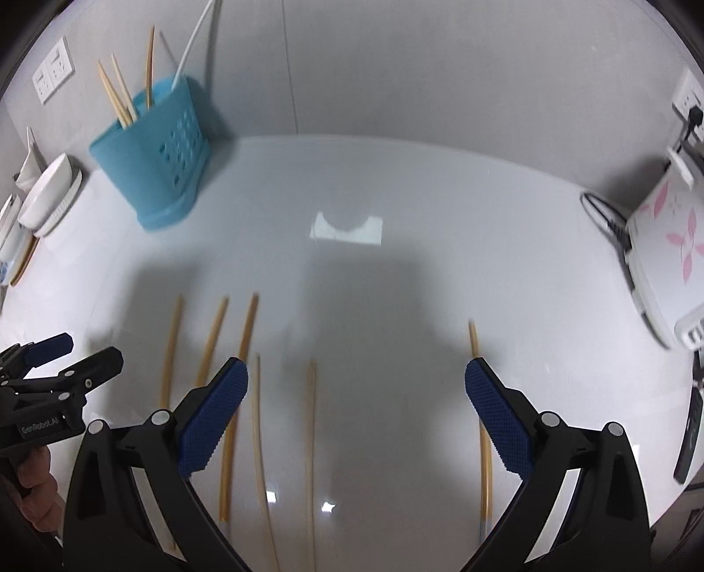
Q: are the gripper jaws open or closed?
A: Open
Q: Estimate how far from the lens the blue perforated utensil holder seen at <154, 154> is. Give it in centimetres.
A: 17.2
Q: Camera distance of the spot at <255, 240> (centimetres)?
A: 22.9
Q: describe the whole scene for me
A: A wrist or hand-held gripper camera looks down at a glossy white table with several thin wooden sticks, like chopsticks, lying on it. A blue perforated holder with a few sticks in it stands near the back, with white dishes at the left edge and a white appliance with a pink floral pattern on the right. Behind the table is a plain grey wall with outlets.
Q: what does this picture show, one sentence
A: An open gripper with blue pads over a white table where thin wooden sticks are laid out in front of a holder.
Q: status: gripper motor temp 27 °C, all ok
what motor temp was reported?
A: 27 °C
